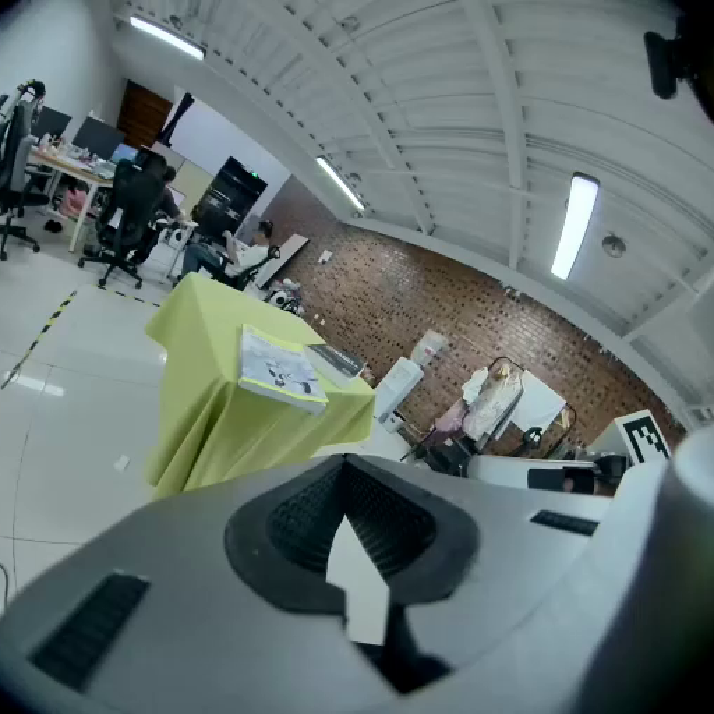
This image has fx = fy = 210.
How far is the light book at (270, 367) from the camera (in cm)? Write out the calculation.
True span ≈ 19.3 cm
Edge pixels: (240, 355), (320, 387)
Apparent span = √((320 − 240)² + (387 − 355)²) = 86 px
Distance = focal length × true span ÷ apparent span = 210 × 19.3 ÷ 86 = 47.1 cm
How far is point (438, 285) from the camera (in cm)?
287.7
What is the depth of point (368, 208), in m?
4.008
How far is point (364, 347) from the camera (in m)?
3.317
